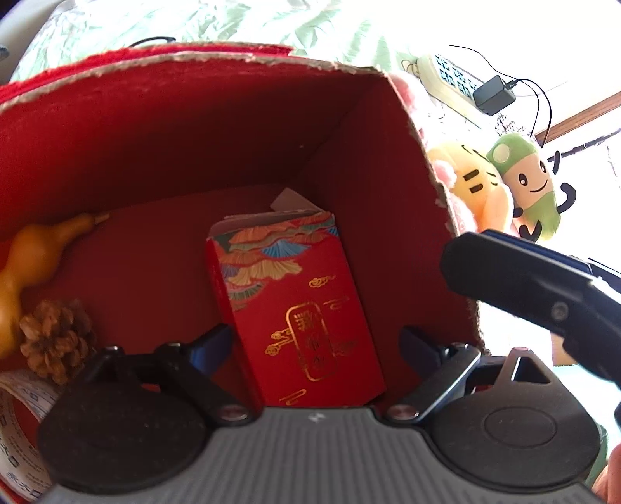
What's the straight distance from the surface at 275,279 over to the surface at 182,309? Roughly 7.2 cm
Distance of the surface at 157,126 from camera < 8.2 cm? No
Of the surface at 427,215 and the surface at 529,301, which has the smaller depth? The surface at 529,301
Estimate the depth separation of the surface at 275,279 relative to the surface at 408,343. Roughly 3.3 cm
